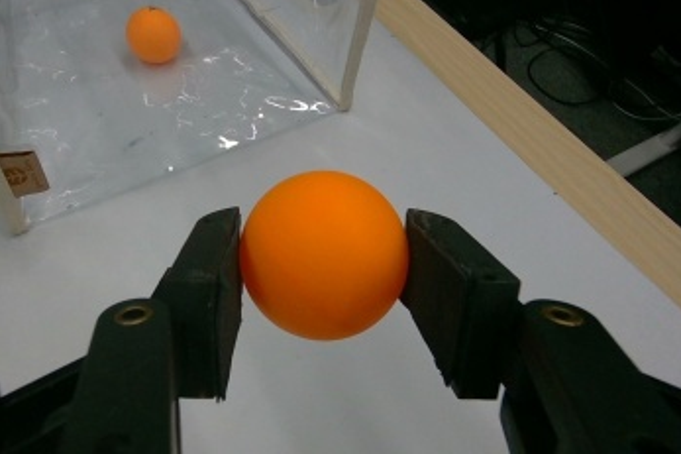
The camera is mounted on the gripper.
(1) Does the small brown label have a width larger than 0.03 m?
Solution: No.
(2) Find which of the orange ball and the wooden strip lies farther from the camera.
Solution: wooden strip
